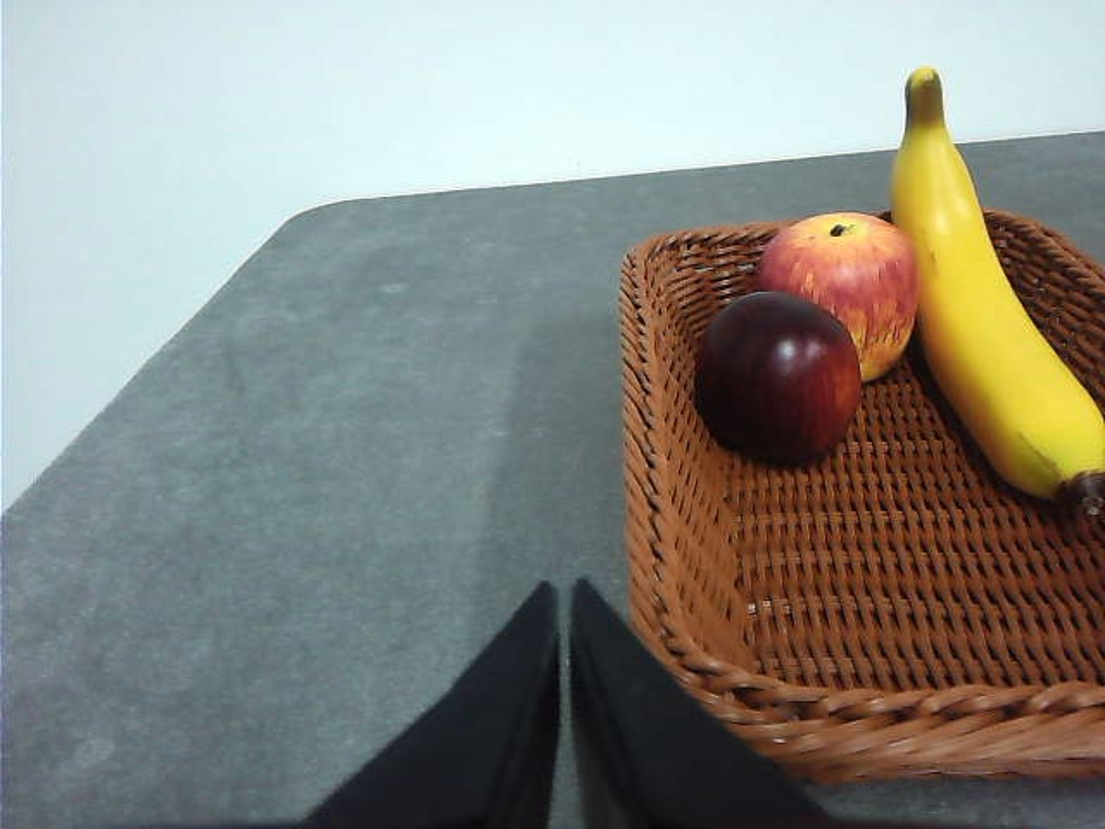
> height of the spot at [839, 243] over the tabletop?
7.7 centimeters
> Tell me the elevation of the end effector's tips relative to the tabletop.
11.5 centimeters
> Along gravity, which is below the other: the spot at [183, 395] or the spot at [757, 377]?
The spot at [183, 395]
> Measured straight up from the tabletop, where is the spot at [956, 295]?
5.5 centimeters
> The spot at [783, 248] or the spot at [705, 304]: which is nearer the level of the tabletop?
The spot at [705, 304]
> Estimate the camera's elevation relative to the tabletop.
20.7 centimeters
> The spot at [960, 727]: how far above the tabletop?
5.8 centimeters
